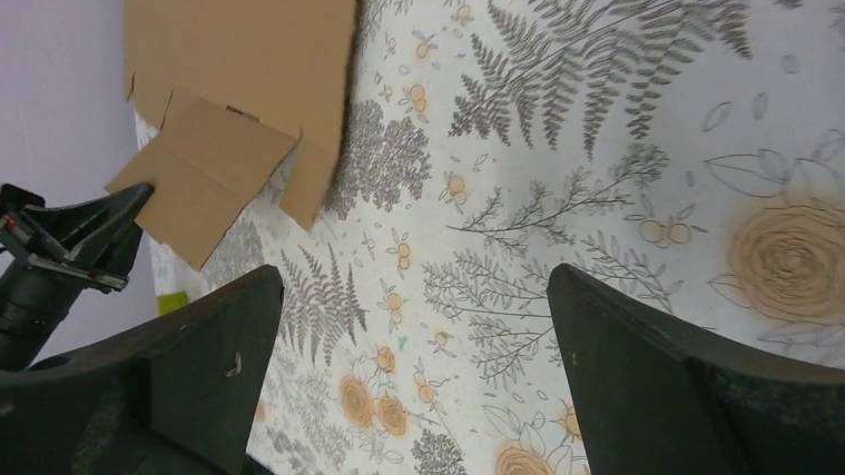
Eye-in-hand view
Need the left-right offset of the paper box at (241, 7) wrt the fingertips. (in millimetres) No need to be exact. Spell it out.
left by one hundred fifty millimetres

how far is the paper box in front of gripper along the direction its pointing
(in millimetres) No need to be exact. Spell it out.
three hundred fifteen millimetres

